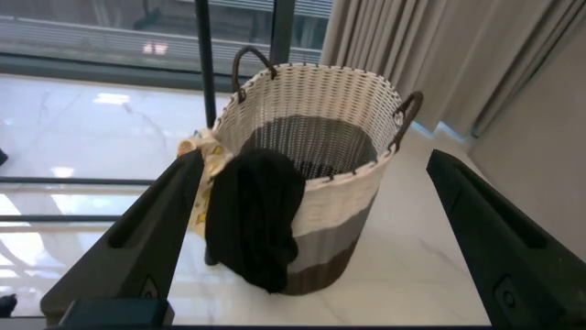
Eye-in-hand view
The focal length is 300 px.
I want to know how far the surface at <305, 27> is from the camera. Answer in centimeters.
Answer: 128.6
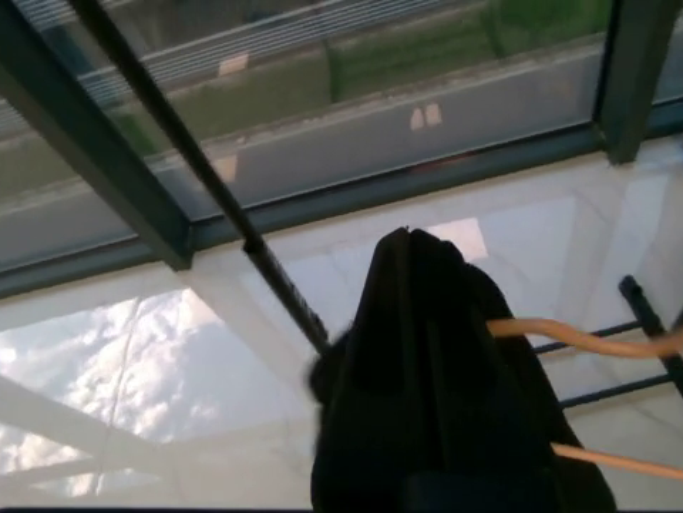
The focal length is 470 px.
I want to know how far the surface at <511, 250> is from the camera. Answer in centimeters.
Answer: 133.1
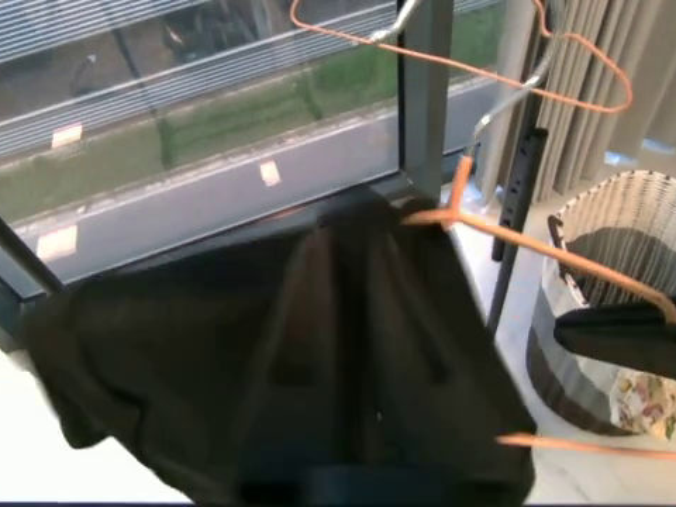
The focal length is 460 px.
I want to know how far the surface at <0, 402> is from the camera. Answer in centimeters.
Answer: 127.4
